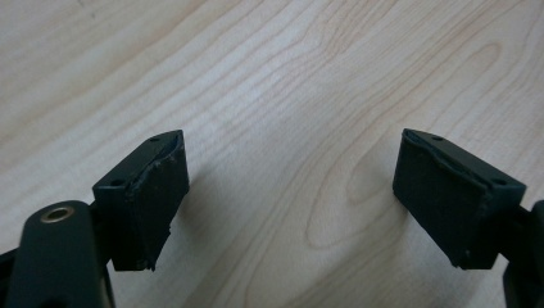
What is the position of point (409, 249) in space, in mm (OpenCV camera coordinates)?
(47, 32, 94)

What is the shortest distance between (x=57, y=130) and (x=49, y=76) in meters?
0.029

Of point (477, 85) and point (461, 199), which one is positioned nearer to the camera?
point (461, 199)

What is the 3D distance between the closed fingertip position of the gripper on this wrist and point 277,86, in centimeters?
2.7

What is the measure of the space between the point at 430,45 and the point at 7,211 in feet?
0.610

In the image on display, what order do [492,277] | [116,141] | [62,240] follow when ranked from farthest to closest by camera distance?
[116,141] → [492,277] → [62,240]

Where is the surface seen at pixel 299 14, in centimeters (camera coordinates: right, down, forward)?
(1.3, -6.8, 13.5)

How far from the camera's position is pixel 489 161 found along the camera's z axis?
4.15 inches

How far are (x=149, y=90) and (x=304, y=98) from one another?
6.7 cm

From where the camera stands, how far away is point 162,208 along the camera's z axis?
2.88 inches

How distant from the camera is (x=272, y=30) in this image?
0.132m

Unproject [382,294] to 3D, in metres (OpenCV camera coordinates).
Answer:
(0.036, 0.045, 0.089)

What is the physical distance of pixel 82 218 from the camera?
5.9 centimetres

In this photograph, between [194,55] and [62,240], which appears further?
[194,55]

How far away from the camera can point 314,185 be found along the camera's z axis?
0.103m

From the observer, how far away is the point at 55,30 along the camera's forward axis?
0.134 metres

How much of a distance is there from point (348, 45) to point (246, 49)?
1.83 inches

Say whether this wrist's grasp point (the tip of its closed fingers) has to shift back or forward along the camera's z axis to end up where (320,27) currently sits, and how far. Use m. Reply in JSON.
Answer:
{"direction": "forward", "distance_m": 0.024}

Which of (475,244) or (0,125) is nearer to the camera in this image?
(475,244)

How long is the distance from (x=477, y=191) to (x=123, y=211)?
77 millimetres

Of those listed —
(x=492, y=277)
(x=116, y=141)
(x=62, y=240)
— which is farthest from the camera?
(x=116, y=141)

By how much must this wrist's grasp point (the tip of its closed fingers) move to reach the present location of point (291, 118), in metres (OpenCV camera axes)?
(0.003, -0.010, 0.006)

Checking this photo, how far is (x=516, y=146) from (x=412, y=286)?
0.229ft

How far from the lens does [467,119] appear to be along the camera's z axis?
112 millimetres

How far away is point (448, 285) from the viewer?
3.52 inches

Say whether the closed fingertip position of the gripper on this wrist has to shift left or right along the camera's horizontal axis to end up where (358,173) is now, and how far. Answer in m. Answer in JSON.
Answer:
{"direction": "right", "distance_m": 0.028}

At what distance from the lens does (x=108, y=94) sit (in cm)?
12.0
